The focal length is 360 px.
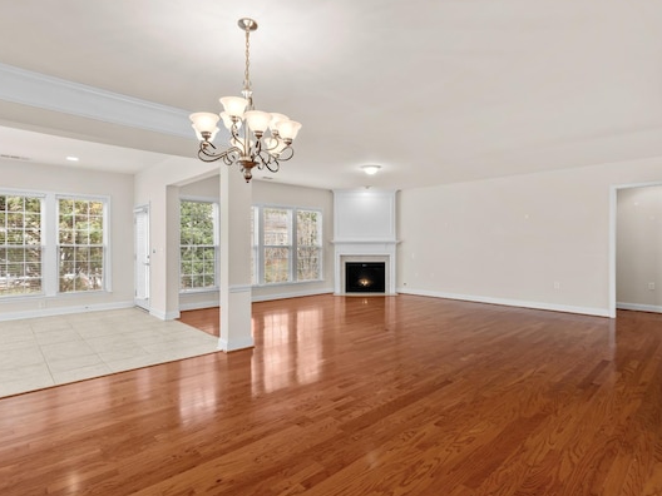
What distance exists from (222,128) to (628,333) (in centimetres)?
602

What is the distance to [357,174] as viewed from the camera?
7145 mm

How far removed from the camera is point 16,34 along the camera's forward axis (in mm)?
2479

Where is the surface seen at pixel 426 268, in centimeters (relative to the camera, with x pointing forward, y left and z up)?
(863, -232, -50)

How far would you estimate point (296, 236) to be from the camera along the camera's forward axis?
28.7 feet

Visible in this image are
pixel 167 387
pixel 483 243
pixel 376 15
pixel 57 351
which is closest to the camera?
pixel 376 15

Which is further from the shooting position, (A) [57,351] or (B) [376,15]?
(A) [57,351]

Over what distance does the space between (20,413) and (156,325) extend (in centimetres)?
300

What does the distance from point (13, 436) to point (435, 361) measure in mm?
3520

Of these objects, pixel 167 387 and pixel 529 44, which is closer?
pixel 529 44

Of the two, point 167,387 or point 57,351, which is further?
point 57,351

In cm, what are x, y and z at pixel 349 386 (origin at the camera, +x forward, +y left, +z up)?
(323, -17, -124)

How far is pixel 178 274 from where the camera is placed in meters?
6.34

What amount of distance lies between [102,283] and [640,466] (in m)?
8.02

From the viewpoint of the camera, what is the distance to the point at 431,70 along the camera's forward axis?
288 centimetres

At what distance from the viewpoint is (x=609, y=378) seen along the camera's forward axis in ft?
10.7

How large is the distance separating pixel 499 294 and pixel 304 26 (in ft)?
21.9

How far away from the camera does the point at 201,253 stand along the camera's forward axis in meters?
7.27

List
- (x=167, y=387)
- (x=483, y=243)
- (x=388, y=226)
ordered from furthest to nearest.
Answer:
(x=388, y=226) > (x=483, y=243) > (x=167, y=387)

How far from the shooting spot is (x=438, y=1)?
2.06 m

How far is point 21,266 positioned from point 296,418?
624 centimetres

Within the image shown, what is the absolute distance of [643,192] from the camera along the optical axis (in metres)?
6.56

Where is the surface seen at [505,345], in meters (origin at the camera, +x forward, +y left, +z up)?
(4.45, -2.20, -1.22)
